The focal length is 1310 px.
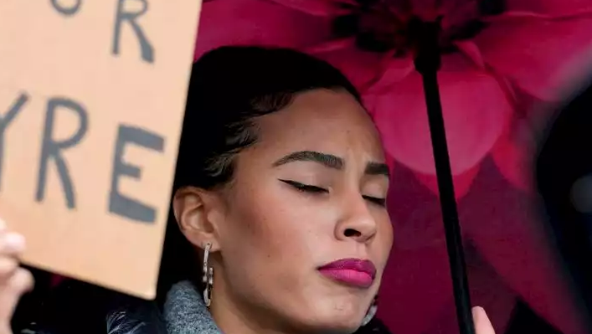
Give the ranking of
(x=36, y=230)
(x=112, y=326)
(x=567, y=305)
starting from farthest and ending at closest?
(x=567, y=305), (x=112, y=326), (x=36, y=230)

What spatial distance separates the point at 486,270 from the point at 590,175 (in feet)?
6.30

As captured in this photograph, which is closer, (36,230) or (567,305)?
(36,230)

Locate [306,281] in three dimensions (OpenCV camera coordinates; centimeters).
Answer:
(2, 23, 260)

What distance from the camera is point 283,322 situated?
105 inches

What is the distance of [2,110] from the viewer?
1.69 meters

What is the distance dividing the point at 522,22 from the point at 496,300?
2.40 feet

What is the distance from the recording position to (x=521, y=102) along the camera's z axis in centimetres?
306

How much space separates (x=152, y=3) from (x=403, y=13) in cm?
113

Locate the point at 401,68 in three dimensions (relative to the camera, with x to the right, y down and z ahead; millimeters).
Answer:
(246, -230, 3039)

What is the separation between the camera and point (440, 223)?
10.5 feet

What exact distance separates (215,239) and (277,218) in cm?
22

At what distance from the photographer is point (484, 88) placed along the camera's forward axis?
304 cm

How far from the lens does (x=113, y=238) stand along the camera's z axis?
1.71 meters

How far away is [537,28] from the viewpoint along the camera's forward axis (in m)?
2.90

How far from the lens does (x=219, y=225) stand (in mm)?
2807

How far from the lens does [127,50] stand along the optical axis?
1.77 m

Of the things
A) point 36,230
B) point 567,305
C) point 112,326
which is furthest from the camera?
point 567,305

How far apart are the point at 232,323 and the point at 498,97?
84 cm

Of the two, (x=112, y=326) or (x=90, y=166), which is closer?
(x=90, y=166)

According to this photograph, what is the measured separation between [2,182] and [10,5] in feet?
0.78

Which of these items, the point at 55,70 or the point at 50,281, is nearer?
the point at 55,70

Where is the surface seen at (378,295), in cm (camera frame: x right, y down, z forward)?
(21, 32, 327)
